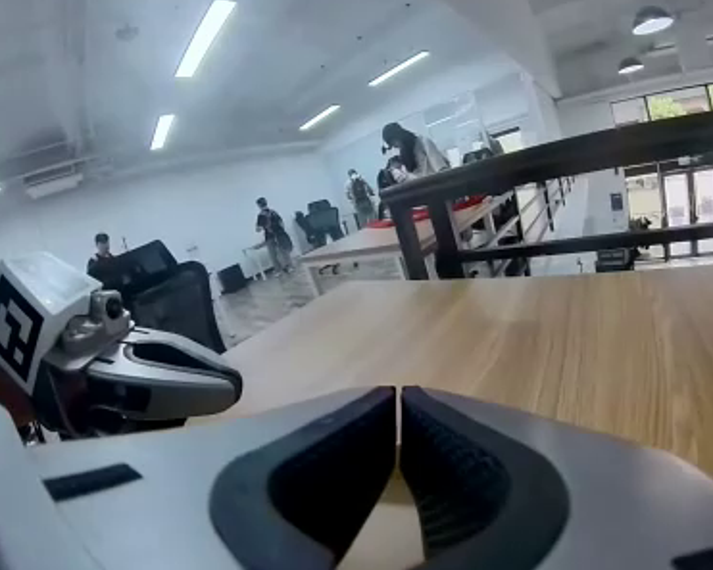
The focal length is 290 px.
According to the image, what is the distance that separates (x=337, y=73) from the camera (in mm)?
3785

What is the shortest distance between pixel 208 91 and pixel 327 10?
2138 millimetres

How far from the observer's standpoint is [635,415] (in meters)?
0.194

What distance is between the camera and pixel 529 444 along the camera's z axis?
6.5 centimetres

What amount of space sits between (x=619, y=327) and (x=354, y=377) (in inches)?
15.61

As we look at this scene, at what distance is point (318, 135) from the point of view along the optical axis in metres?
5.440

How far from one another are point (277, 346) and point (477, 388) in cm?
45.7

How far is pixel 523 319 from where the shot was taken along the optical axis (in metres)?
0.419

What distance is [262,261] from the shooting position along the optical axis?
17.915 ft

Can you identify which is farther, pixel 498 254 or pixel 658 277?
pixel 498 254

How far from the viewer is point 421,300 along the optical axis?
2.074ft

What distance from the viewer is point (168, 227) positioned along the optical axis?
4.456 metres

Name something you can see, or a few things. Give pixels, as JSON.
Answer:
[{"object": "tan container", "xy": [373, 557]}]

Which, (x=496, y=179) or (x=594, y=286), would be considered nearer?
(x=594, y=286)

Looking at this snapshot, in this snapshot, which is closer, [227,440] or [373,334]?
[227,440]

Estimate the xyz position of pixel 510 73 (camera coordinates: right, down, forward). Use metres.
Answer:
(2.138, -3.018, 3.092)

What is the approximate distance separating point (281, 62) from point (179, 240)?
3.241m

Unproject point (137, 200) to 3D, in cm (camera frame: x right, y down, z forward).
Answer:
(-361.4, -123.8, 413.9)
